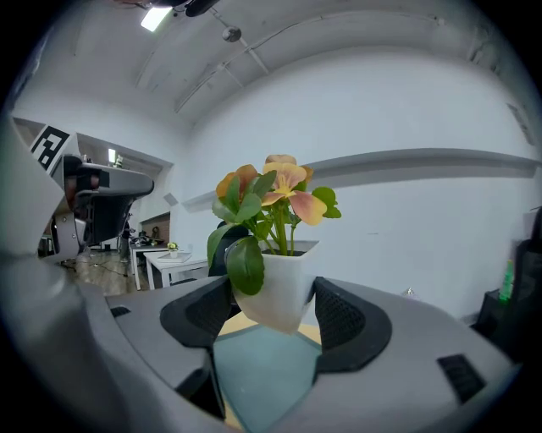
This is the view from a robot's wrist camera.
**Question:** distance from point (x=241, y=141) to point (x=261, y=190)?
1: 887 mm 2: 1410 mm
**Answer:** 2

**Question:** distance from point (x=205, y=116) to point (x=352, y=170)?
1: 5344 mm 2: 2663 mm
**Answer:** 2

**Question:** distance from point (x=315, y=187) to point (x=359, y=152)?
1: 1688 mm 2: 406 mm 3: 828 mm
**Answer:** 2

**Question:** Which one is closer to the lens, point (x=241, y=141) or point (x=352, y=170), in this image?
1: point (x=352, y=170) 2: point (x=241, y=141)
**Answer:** 1

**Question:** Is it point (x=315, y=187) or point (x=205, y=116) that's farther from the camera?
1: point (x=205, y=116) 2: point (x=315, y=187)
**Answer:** 1

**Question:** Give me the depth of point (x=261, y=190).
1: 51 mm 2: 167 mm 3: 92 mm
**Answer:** 3

